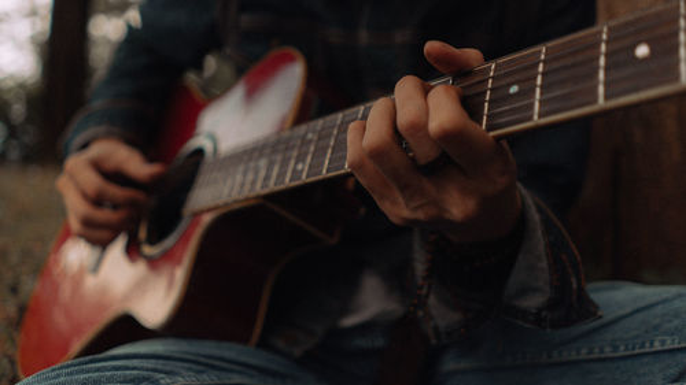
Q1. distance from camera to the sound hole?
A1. 57 cm.

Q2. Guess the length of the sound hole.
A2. 10 cm.

